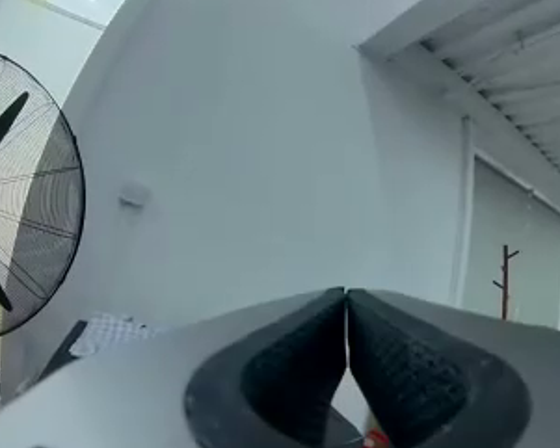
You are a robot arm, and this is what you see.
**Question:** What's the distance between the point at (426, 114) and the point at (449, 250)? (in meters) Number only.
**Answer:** 1.123

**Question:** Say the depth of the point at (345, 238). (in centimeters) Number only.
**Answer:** 163.4

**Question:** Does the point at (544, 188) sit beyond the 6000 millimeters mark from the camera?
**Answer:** nope

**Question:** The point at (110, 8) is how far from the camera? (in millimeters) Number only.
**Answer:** 1372

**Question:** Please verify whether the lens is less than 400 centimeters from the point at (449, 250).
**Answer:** yep

